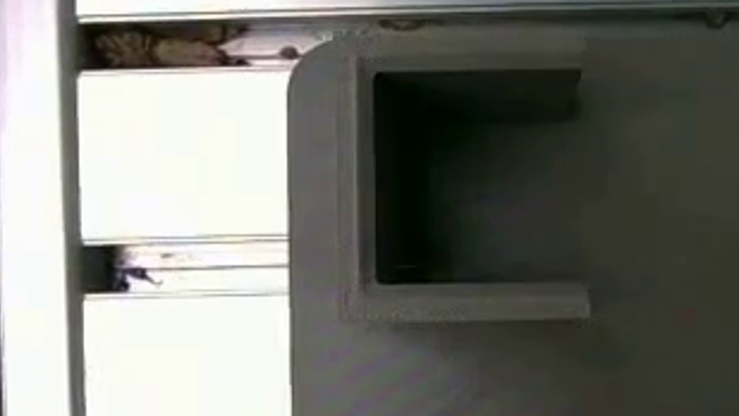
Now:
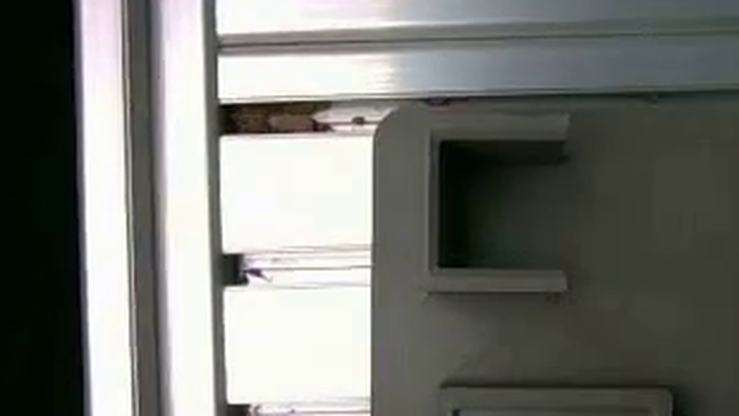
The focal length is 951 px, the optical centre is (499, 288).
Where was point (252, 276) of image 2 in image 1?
[133, 278]
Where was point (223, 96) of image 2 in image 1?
[84, 13]
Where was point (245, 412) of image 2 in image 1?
out of view
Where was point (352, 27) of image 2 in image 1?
out of view
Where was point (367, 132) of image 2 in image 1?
[289, 71]
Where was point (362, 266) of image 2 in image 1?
[289, 265]
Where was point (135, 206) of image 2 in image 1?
out of view
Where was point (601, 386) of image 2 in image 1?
out of view
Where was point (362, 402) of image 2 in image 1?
out of view
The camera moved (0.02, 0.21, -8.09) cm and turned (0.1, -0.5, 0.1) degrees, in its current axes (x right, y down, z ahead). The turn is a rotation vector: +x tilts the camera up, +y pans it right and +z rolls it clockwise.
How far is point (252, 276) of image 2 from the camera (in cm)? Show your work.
Match in image 1: (133, 278)
Lens distortion: small
Without the rotation = (133, 278) rotated by (-0.1, 0.5, -0.1) degrees = (142, 280)
Disparity in x = 142 - 252 = -110 px
Pixels from centre = 142 - 499 = -357 px
Depth = (focal length * move right - pixels from centre * move ahead) / disparity = (951 * 0.02 - (-357) * (-8.09)) / (-110) = (19.02 - 2888.13) / (-110) = -2869.11 / (-110) = 26.1 cm
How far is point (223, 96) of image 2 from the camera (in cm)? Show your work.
Match in image 1: (84, 13)
Lens distortion: small
Without the rotation = (84, 13) rotated by (-0.1, 0.5, -0.1) degrees = (94, 17)
Disparity in x = 94 - 223 = -129 px
Pixels from centre = 94 - 499 = -405 px
Depth = (focal length * move right - pixels from centre * move ahead) / disparity = (951 * 0.02 - (-405) * (-8.09)) / (-129) = (19.02 - 3276.45) / (-129) = -3257.43 / (-129) = 25.3 cm
